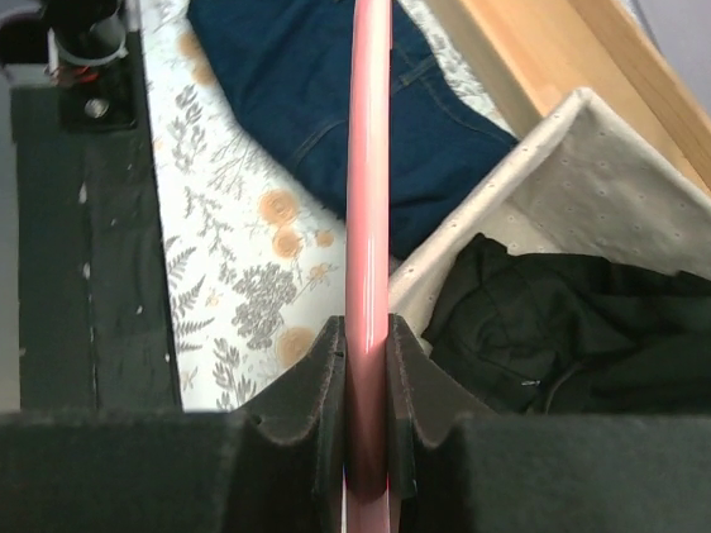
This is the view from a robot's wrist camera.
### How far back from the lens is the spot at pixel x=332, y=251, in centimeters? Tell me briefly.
The camera sees the spot at pixel x=332, y=251 at a depth of 51.3 cm.

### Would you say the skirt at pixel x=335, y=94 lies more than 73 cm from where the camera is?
nope

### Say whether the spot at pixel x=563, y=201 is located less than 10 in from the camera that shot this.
nope

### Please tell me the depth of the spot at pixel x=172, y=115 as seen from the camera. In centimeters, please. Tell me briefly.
The spot at pixel x=172, y=115 sits 52.5 cm from the camera.

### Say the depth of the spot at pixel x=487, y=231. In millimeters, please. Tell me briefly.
The distance from the camera to the spot at pixel x=487, y=231 is 541 mm.

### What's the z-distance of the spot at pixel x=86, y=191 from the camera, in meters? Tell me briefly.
In this image, the depth of the spot at pixel x=86, y=191 is roughly 0.483 m.

